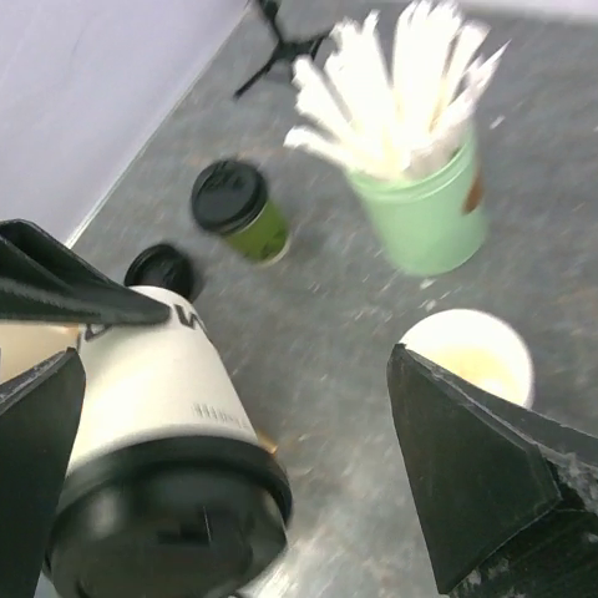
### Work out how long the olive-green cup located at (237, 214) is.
The estimate for the length of the olive-green cup located at (237, 214) is 0.13m.

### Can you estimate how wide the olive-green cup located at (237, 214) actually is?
The real-world width of the olive-green cup located at (237, 214) is close to 0.07m.

